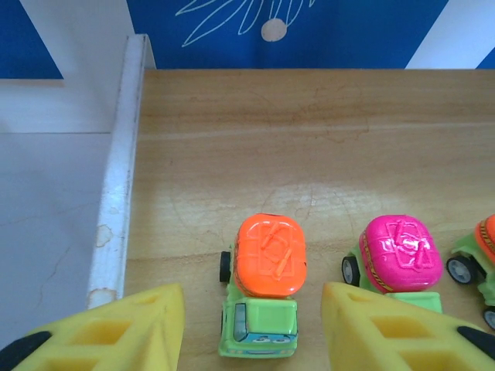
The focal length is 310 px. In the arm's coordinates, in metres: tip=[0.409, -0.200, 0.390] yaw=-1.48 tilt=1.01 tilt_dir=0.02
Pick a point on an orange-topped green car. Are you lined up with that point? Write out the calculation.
Orange-topped green car: at (264, 290)
Going straight down, the gripper lands at: (250, 303)
Offset right in the picture: about 0.004 m
Offset up in the picture: about 0.004 m
Picture right, in the arm's axes = (cos(yaw), sin(yaw)) = (cos(-1.48), sin(-1.48)) = (0.091, -0.996)
Picture up, in the arm's axes = (-sin(yaw), cos(yaw)) = (0.996, 0.091)
Move = offset right * picture right + offset up * picture up = 0.004 * (0.091, -0.996) + 0.004 * (0.996, 0.091) = (0.004, -0.004) m
New position = tip + move = (0.409, -0.200) + (0.004, -0.004) = (0.413, -0.204) m
Distance to move = sqrt(0.004^2 + (-0.004)^2) = 0.006 m
Lined up (within 0.02 m)? 0.006 < 0.02, so yes
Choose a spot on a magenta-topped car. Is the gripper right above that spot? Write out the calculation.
Magenta-topped car: at (397, 259)
Going straight down, the gripper lands at: (250, 303)
Offset right in the picture: about 0.053 m
Offset up in the picture: about 0.014 m
Picture right, in the arm's axes = (cos(yaw), sin(yaw)) = (cos(-1.48), sin(-1.48)) = (0.091, -0.996)
Picture up, in the arm's axes = (-sin(yaw), cos(yaw)) = (0.996, 0.091)
Move = offset right * picture right + offset up * picture up = 0.053 * (0.091, -0.996) + 0.014 * (0.996, 0.091) = (0.019, -0.052) m
New position = tip + move = (0.409, -0.200) + (0.019, -0.052) = (0.428, -0.252) m
Distance to move = sqrt(0.019^2 + (-0.052)^2) = 0.055 m
Lined up (within 0.02 m)? 0.055 >= 0.02, so no
